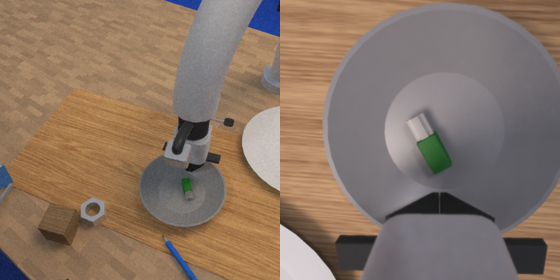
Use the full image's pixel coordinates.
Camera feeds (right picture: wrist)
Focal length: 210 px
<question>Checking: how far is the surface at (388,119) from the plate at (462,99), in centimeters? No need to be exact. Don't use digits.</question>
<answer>five centimetres</answer>
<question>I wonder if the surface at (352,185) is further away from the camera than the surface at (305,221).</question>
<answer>no</answer>
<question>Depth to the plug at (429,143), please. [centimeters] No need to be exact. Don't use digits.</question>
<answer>thirteen centimetres</answer>
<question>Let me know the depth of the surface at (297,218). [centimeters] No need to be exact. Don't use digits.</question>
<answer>eighteen centimetres</answer>
